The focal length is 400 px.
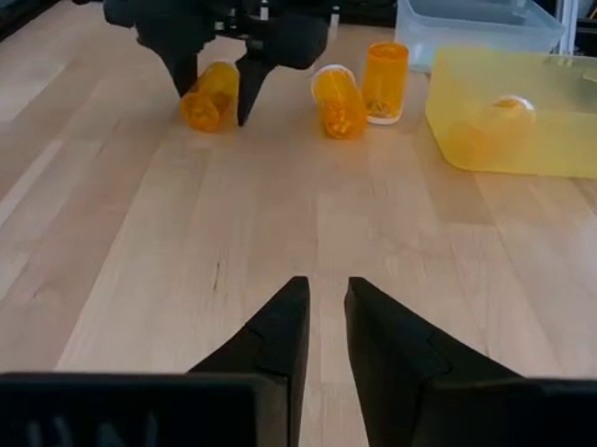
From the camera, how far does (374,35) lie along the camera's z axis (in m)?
0.606

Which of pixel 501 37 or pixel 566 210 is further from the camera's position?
pixel 501 37

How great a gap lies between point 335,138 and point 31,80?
0.330 m

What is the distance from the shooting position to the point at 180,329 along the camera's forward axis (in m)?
0.230

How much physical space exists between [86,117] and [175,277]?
22.2 cm

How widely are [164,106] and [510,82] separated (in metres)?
0.359

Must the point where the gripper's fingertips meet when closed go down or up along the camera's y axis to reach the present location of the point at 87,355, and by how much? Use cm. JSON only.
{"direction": "down", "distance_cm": 5.1}

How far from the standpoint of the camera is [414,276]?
27.6 cm

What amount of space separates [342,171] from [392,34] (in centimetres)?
37.1

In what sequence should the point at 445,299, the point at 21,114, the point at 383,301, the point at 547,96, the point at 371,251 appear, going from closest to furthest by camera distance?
the point at 383,301
the point at 445,299
the point at 371,251
the point at 21,114
the point at 547,96

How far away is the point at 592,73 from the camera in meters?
0.410

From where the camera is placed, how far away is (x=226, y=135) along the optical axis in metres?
0.380

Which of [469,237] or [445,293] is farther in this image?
[469,237]

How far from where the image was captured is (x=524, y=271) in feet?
0.947

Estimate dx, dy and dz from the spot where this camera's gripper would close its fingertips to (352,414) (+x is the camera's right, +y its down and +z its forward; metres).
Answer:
(0.019, 0.077, 0.095)

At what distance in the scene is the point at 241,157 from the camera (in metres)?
0.357

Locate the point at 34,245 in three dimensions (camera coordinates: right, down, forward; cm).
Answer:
(-17.6, 1.5, 26.4)

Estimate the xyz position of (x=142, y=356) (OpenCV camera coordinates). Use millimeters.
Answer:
(-84, 72, 215)

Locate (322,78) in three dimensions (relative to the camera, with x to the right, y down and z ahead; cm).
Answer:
(2.2, -13.4, 37.4)

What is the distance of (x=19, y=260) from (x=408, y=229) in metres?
0.270

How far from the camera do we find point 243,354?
0.212 feet

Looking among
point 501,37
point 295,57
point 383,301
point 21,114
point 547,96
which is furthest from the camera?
point 501,37

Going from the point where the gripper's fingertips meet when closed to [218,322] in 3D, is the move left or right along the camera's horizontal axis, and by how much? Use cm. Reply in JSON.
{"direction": "left", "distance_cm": 5.6}

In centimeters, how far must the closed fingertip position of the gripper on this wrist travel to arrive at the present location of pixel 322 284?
15.5

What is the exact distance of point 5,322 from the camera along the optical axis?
0.222 meters

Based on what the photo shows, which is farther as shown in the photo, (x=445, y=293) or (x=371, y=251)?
(x=371, y=251)
